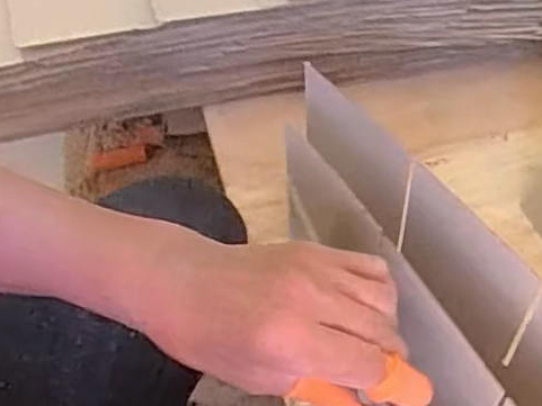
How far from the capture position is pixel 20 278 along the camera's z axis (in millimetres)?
377

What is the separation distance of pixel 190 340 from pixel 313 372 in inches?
2.30

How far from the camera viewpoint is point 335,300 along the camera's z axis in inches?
12.72

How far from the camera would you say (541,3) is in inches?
27.90

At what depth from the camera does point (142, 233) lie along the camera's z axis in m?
0.377

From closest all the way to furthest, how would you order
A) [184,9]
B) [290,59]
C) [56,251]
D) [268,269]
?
1. [268,269]
2. [56,251]
3. [184,9]
4. [290,59]

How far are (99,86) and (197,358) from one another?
0.393 metres

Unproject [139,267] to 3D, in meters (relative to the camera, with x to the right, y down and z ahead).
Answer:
(-0.058, 0.029, 0.348)

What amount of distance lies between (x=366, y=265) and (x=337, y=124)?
0.482 ft

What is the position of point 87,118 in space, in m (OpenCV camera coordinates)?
(-0.161, -0.077, 0.697)

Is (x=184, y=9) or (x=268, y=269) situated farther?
(x=184, y=9)

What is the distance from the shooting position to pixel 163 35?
647 millimetres

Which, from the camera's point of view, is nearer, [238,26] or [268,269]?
[268,269]

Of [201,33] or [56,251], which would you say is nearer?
[56,251]

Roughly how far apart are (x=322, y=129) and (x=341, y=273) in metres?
0.162

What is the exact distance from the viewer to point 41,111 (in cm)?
67.7

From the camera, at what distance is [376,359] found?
12.66 inches

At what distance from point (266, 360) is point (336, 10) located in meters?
0.431

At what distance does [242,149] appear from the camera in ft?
2.300

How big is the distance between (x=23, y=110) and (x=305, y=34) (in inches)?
9.97

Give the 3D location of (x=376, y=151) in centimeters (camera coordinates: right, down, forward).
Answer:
(7.0, -3.4, 46.7)

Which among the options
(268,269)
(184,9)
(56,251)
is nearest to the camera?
(268,269)

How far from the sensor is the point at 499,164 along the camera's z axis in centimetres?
68.5
